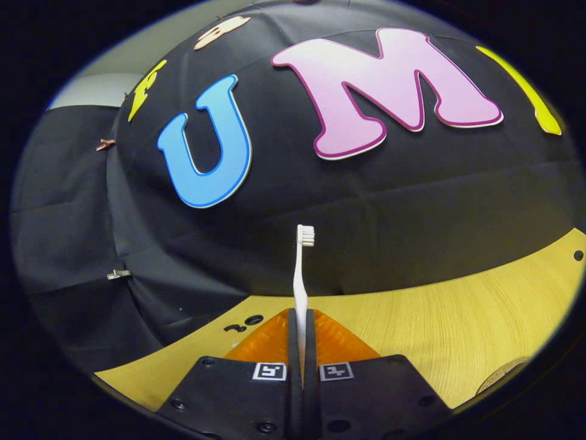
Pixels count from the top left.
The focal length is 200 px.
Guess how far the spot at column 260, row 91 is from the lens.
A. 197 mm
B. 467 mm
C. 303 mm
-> C
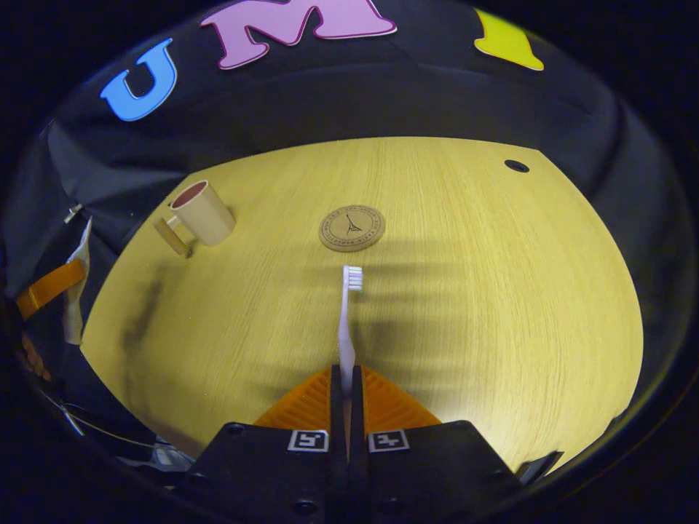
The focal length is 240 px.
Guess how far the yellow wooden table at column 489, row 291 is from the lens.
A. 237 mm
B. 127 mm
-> A
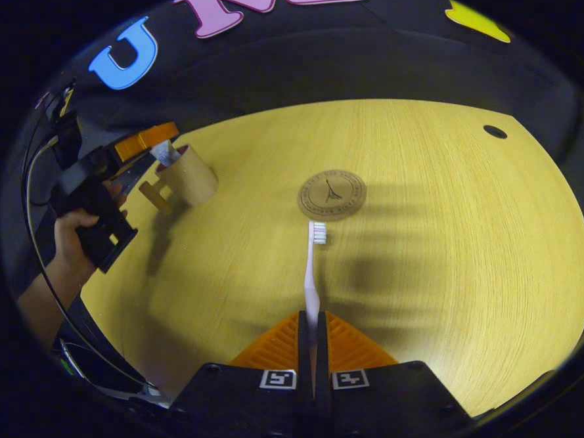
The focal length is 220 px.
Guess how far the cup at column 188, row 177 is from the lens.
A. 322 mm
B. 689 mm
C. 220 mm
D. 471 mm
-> A
